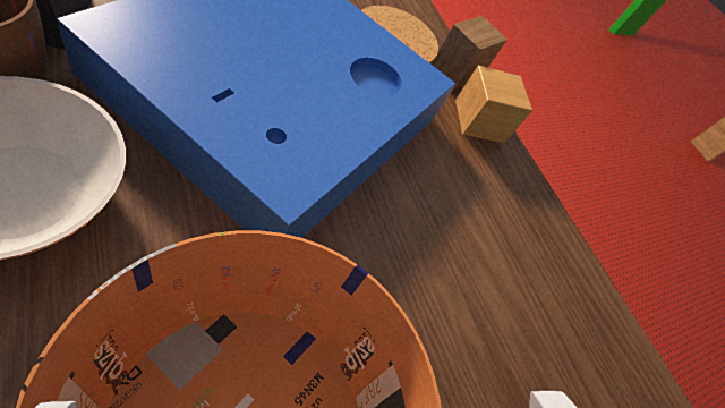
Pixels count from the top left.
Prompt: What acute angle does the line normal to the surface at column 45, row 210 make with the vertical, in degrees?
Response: 0

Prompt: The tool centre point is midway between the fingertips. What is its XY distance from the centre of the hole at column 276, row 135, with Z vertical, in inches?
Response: 7

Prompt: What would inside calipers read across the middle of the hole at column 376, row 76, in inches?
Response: 2

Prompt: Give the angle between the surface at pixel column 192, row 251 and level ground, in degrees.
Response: 89

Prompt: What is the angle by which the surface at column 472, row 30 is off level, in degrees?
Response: 0

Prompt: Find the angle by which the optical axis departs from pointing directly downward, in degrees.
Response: 38

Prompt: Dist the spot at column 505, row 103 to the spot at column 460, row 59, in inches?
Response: 3

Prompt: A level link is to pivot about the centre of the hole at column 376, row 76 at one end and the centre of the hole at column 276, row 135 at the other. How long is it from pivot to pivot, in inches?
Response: 4

